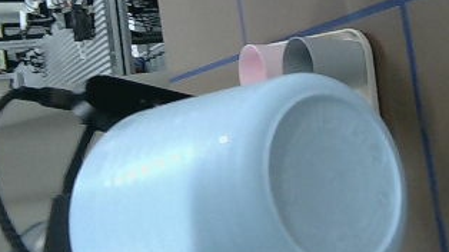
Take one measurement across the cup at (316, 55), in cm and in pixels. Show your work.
Physical size: about 9.5 cm
Edge pixels: (285, 50), (365, 65)
Size in pixels = sqrt((365 - 285)^2 + (65 - 50)^2) = 81 px
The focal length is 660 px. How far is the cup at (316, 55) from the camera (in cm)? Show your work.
Depth = focal length * physical size / size in pixels = 660 * 9.5 / 81 = 77.4 cm
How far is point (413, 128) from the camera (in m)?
0.70
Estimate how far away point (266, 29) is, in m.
0.99
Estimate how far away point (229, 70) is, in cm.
112.4
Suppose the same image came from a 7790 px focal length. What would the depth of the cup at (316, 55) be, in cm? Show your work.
Depth = focal length * physical size / size in pixels = 7790 * 9.5 / 81 = 913.6 cm
